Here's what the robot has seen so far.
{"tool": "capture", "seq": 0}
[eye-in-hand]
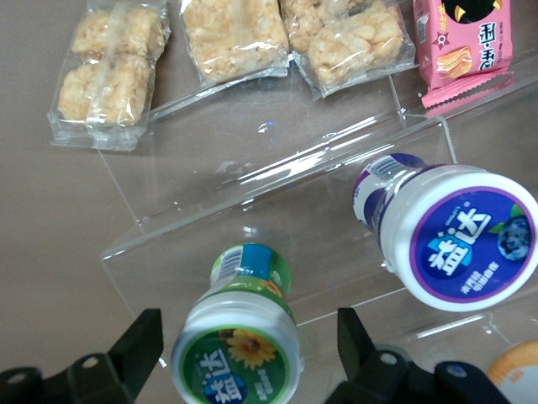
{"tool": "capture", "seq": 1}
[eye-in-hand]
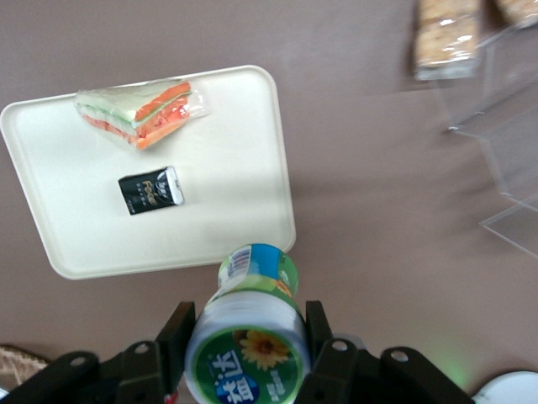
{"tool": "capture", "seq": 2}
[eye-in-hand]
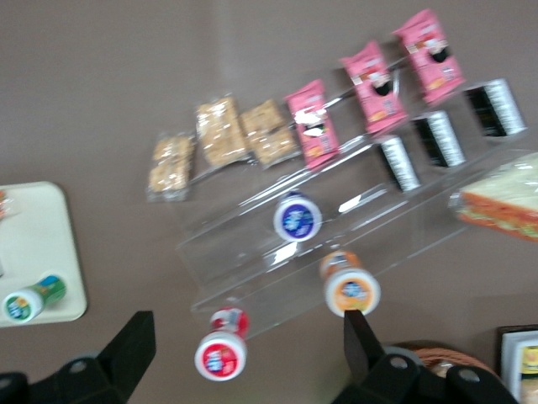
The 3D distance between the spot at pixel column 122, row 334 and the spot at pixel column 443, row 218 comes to 58.1 cm.
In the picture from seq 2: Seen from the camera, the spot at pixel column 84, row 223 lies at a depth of 59.5 cm.
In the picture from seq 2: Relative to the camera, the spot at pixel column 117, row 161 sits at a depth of 57.5 cm.
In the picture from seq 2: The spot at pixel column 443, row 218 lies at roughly 57.3 cm from the camera.
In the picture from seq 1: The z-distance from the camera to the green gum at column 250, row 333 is 12.8 cm.
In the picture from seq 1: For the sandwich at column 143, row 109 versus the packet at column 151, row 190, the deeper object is the packet.
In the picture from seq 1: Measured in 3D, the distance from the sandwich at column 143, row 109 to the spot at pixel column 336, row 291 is 37.5 cm.
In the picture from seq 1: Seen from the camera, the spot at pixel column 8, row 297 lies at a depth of 52.8 cm.
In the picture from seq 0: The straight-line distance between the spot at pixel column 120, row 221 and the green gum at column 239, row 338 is 21.5 cm.
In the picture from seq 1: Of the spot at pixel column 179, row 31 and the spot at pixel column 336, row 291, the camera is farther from the spot at pixel column 336, row 291.
